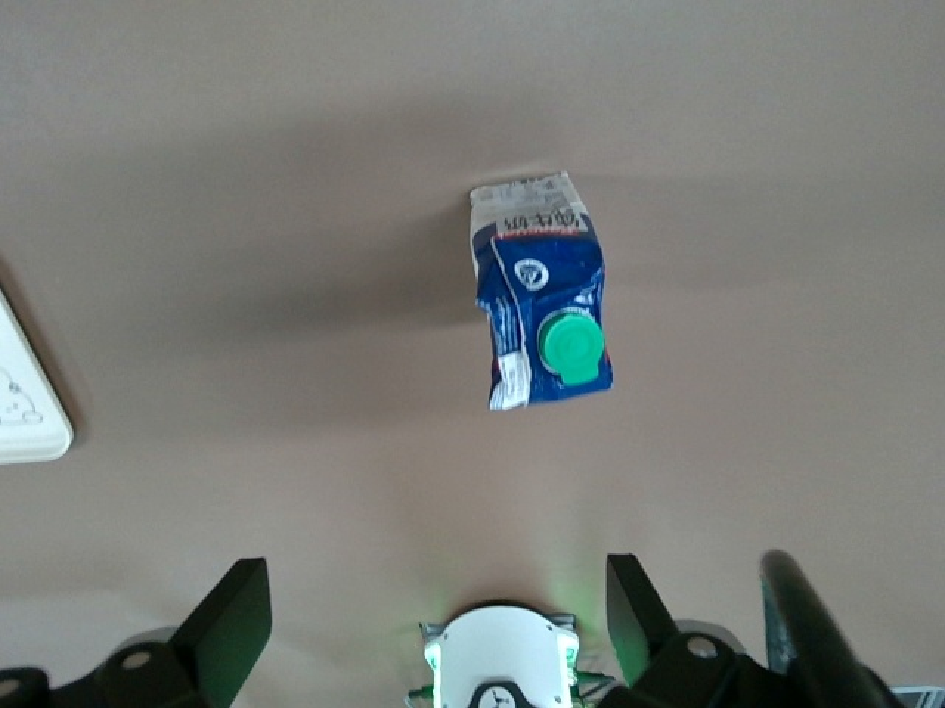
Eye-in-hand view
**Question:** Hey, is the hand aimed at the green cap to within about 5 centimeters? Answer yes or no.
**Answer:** No

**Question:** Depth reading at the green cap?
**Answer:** The green cap has a depth from the camera of 28.2 centimeters.

